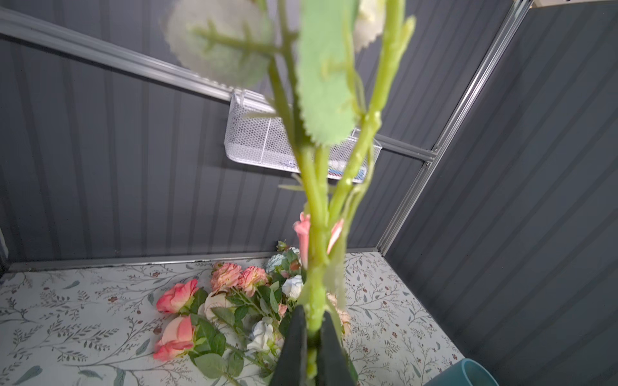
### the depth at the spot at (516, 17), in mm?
about 654 mm

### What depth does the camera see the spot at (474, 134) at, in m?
about 0.751 m

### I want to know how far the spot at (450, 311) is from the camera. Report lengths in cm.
about 77.6 cm

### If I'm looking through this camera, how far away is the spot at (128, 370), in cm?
about 39.7 cm

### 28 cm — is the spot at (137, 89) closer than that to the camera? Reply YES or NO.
NO

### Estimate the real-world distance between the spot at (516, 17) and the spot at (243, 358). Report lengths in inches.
about 45.1 in

